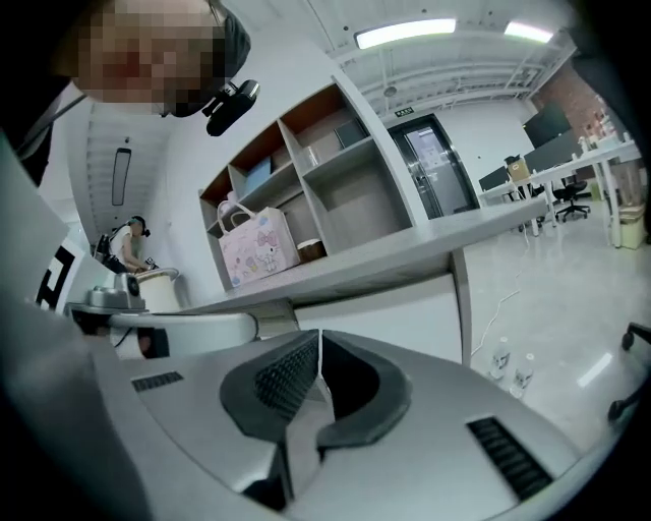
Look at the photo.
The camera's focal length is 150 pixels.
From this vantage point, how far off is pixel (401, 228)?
~47.2 cm
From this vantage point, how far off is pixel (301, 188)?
~58.1 cm
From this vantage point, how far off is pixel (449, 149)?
~199.3 cm
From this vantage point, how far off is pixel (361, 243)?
~53.5 cm
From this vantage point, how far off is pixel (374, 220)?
~50.6 cm
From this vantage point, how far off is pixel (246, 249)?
~60.5 cm
